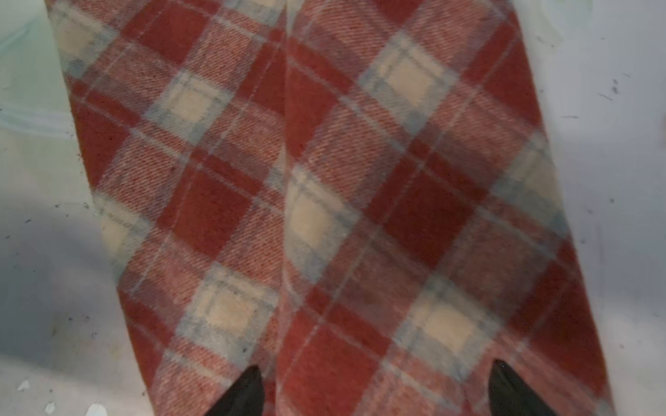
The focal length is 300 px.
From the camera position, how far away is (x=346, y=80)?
168 mm

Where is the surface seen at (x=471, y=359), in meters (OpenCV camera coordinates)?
(0.070, 0.071, 0.144)

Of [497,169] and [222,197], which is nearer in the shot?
[497,169]

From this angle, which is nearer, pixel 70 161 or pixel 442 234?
pixel 442 234

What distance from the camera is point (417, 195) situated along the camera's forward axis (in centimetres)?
15.7

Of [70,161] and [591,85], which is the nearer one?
[591,85]

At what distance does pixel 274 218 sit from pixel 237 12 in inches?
5.10

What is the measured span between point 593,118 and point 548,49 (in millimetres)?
50

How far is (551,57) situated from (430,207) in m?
0.128

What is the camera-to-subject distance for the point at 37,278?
0.740ft

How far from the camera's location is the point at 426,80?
16.2cm

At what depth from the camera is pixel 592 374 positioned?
13.8 cm

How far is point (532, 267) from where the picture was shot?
0.147 metres

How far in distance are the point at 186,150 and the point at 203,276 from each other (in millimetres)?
72

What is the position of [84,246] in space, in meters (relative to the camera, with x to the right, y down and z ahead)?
(-0.161, 0.023, 0.221)

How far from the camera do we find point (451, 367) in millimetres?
144

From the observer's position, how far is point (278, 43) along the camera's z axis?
0.195 meters

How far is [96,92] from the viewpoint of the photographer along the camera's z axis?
210 millimetres

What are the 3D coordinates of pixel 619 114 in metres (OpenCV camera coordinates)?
(0.177, -0.054, 0.163)

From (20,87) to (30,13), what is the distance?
0.181 ft

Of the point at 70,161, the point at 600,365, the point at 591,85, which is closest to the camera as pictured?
the point at 600,365

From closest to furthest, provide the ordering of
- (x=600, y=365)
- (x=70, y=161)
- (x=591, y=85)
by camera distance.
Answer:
1. (x=600, y=365)
2. (x=591, y=85)
3. (x=70, y=161)

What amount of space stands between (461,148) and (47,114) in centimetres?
28.4
